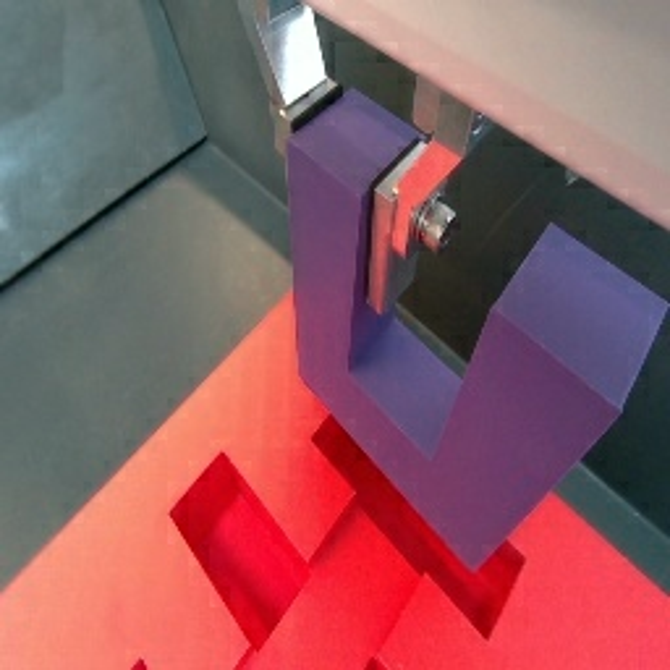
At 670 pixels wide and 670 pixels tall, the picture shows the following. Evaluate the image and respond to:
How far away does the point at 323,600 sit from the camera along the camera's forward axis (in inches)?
7.31

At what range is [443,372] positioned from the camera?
0.169 metres

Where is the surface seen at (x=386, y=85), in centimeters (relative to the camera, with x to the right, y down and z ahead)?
(3.7, -11.8, 25.6)

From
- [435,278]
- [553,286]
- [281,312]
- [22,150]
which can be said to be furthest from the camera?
[22,150]

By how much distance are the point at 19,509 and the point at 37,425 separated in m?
0.044

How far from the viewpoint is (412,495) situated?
0.174 meters

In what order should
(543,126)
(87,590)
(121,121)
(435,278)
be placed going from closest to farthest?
(543,126)
(87,590)
(435,278)
(121,121)

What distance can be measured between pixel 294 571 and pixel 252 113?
28.5cm

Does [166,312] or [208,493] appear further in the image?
[166,312]

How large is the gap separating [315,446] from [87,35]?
366mm

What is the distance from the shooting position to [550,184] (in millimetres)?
224

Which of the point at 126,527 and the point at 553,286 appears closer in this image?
the point at 553,286

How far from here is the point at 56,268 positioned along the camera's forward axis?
347 mm

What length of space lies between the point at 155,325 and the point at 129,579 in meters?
0.166

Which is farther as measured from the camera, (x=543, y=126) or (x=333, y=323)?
(x=333, y=323)

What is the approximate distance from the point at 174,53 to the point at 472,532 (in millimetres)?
427

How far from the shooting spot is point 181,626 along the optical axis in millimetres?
174

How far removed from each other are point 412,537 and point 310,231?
0.150m

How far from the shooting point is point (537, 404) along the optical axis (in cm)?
10.1

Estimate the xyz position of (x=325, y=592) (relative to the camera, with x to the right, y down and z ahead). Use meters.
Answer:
(-0.001, 0.089, 0.187)

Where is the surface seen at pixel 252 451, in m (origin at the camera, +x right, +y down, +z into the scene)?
(-0.039, 0.045, 0.210)

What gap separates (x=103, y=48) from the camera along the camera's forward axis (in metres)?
0.379

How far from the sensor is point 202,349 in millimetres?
306
